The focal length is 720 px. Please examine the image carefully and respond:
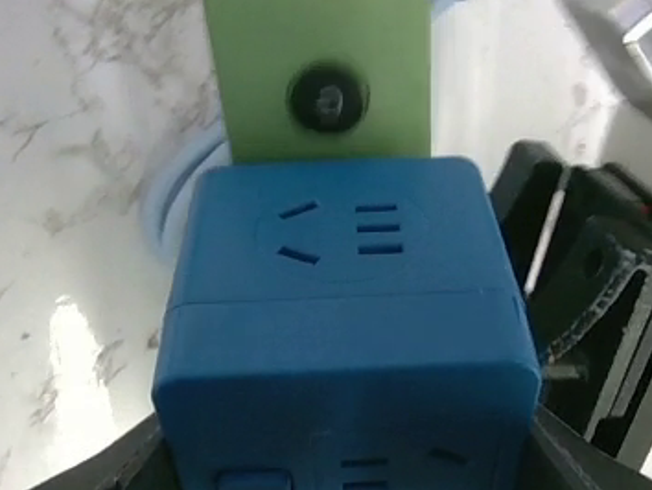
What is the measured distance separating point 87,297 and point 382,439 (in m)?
0.17

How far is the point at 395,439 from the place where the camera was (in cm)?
11.1

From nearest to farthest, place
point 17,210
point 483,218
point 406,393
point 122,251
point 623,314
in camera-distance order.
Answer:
point 406,393, point 483,218, point 623,314, point 17,210, point 122,251

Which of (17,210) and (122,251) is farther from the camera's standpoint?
(122,251)

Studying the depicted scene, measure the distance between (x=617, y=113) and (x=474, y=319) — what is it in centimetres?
13.2

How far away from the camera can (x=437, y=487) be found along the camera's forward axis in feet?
0.39

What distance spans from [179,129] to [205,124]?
1.1 cm

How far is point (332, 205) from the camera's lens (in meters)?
0.13

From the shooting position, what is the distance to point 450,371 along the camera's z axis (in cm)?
10.3

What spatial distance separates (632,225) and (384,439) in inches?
4.18

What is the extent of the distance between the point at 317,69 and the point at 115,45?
14.3 centimetres

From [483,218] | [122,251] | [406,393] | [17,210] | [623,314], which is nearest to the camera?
[406,393]

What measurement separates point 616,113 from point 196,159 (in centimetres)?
14.5

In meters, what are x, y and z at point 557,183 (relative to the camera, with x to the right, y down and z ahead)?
(0.071, -0.019, 0.220)

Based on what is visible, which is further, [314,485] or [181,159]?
[181,159]

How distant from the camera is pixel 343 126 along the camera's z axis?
14.3 cm

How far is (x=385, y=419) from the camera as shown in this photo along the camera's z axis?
108mm

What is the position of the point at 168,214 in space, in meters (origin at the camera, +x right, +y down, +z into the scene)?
(-0.056, -0.010, 0.265)

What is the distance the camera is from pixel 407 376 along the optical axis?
0.340 feet

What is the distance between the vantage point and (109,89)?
0.836 feet

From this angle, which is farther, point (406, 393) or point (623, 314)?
point (623, 314)

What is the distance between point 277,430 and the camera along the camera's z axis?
10.9 centimetres

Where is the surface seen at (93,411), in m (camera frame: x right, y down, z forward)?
(-0.083, 0.059, 0.256)
